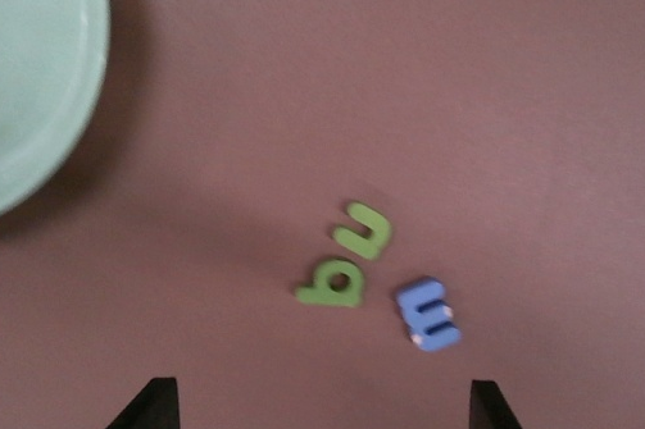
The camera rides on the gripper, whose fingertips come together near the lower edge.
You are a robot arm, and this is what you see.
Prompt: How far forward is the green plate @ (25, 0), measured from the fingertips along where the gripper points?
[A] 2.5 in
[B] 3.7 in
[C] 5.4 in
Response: [A] 2.5 in

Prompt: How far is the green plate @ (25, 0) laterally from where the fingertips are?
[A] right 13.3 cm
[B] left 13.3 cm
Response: [B] left 13.3 cm

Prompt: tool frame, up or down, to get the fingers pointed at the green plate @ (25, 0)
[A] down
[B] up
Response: [B] up

